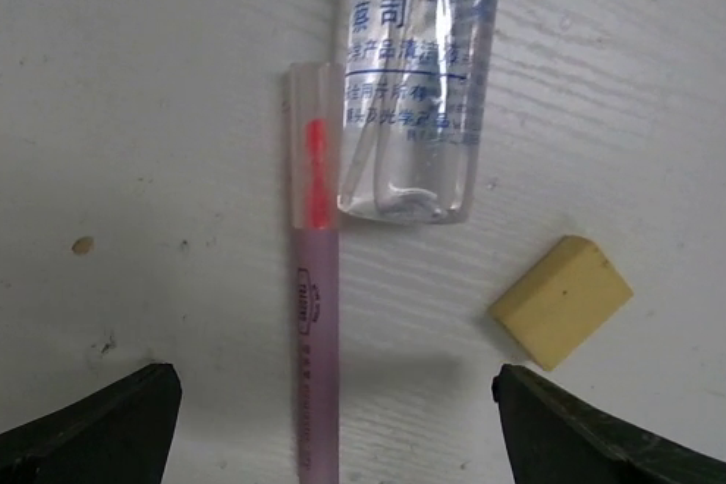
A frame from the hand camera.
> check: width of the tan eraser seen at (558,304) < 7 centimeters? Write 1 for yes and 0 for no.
1
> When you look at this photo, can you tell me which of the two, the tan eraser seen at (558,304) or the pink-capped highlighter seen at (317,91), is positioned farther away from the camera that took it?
the tan eraser
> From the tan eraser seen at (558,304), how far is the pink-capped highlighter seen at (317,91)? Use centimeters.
around 8.2 centimeters
